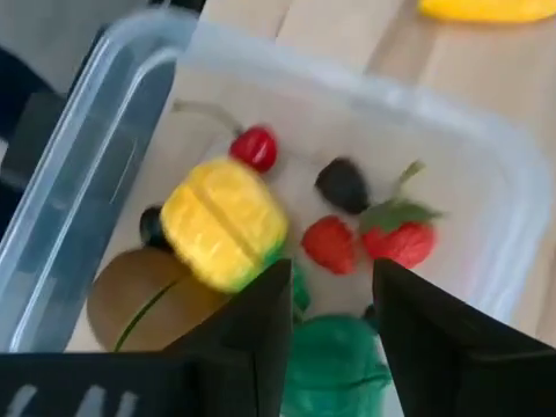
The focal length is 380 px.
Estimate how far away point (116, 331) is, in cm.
15.3
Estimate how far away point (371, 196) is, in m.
0.188
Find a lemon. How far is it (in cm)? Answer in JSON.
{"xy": [222, 222], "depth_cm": 15.0}
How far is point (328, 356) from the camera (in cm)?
14.4
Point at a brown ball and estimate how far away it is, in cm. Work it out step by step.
Location: (138, 304)
Edge pixels: (96, 336), (188, 268)
Span in the image = √((188 - 96)² + (336 - 268)²) = 114 px
Physical span ≈ 4.9 cm
Distance from the camera = focal length · physical span / span in the image = 380 · 4.9 / 114 = 16.3 cm
